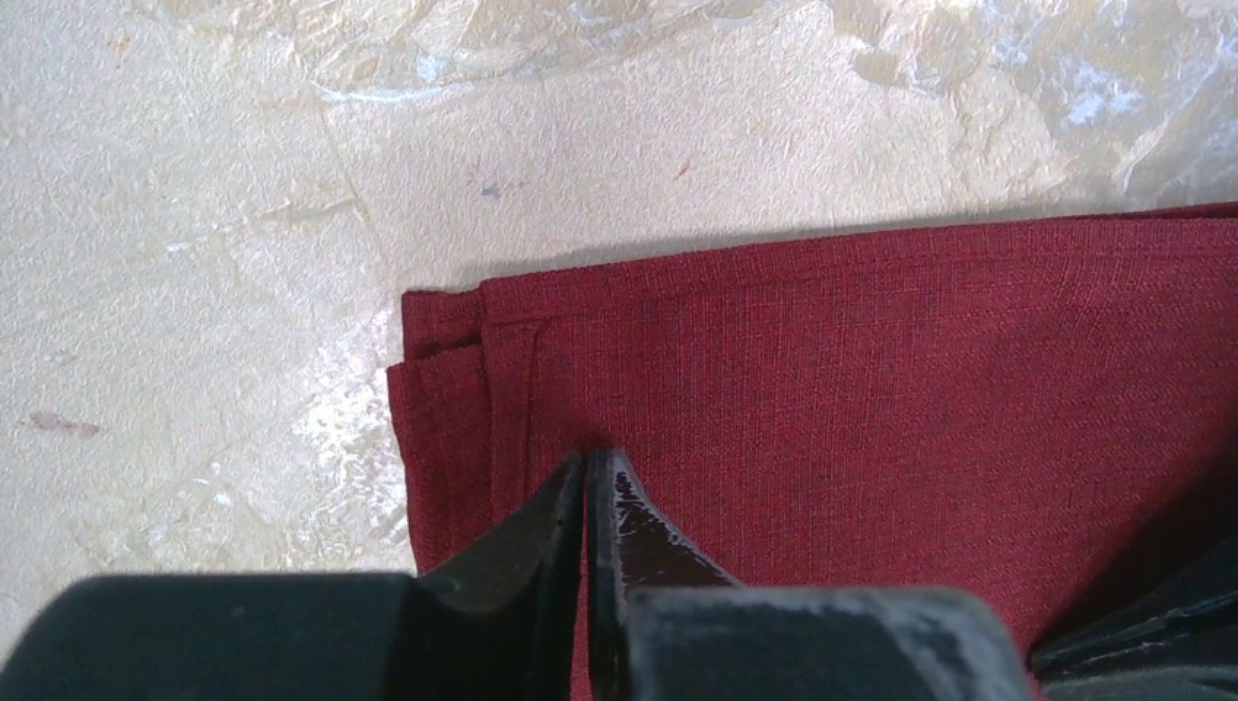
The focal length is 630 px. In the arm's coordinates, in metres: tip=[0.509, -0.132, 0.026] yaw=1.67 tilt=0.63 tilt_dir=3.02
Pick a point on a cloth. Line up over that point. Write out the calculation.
Cloth: pixel (921, 405)
Going straight down, the gripper lands at: (592, 452)
Offset right in the image ≈ 0.088 m
Offset up in the image ≈ 0.008 m
Image right, in the arm's axes = (cos(yaw), sin(yaw)) = (cos(1.67), sin(1.67)) = (-0.099, 0.995)
Image up, in the arm's axes = (-sin(yaw), cos(yaw)) = (-0.995, -0.099)
Move = offset right × image right + offset up × image up = 0.088 × (-0.099, 0.995) + 0.008 × (-0.995, -0.099) = (-0.017, 0.087) m
Goal = tip + move = (0.509, -0.132) + (-0.017, 0.087) = (0.492, -0.045) m
Distance to move = √((-0.017)² + 0.087²) = 0.089 m
Lined up to begin with (within 0.02 m)? 0.089 ≥ 0.02, so no
